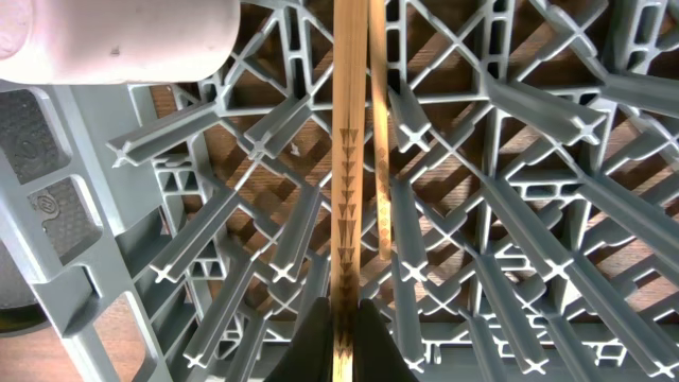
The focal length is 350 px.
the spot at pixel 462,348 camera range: 25.9 cm
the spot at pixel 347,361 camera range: 8.4 cm
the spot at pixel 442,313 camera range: 25.1 cm
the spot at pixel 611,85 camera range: 16.7 cm
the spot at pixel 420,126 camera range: 11.2 cm
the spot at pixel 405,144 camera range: 11.5 cm
